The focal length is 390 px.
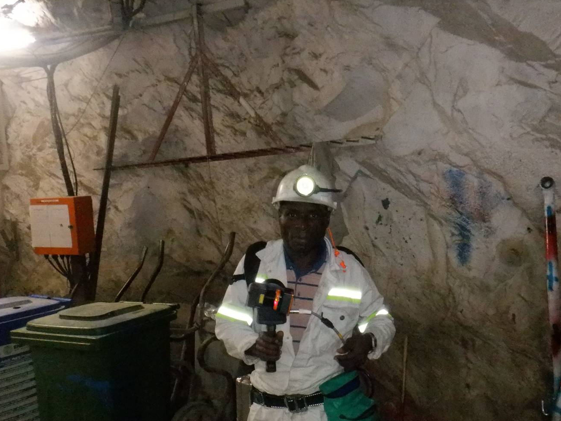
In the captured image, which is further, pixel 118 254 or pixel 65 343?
pixel 118 254

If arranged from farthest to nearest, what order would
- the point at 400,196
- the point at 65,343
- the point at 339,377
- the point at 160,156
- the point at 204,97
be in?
the point at 160,156, the point at 204,97, the point at 400,196, the point at 65,343, the point at 339,377

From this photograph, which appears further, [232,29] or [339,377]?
[232,29]

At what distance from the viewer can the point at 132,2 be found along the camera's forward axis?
3726 mm

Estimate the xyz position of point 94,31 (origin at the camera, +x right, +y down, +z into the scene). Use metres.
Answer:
(-1.89, -1.82, 4.13)

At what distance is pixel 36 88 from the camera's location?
5171 mm

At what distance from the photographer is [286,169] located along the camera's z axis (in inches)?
144

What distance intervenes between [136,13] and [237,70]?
3.58 feet

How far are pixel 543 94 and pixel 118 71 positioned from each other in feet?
13.2

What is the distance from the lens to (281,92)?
348 cm

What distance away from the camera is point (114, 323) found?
2.61 metres

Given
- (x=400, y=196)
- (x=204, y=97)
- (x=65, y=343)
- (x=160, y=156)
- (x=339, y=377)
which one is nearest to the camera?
(x=339, y=377)

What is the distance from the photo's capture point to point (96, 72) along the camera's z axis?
453cm

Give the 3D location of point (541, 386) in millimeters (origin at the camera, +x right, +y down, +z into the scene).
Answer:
(1847, 1248, 2654)

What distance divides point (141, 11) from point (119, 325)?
9.95ft

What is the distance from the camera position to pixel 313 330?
2129 mm

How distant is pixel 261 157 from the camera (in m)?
3.75

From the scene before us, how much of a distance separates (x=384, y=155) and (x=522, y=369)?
1861 millimetres

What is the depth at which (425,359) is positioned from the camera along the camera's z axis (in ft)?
10.5

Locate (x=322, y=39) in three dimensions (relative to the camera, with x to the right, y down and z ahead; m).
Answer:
(0.34, -1.38, 3.15)

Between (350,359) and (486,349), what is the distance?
1497 millimetres

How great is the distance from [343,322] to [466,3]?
225 cm

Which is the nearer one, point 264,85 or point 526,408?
point 526,408
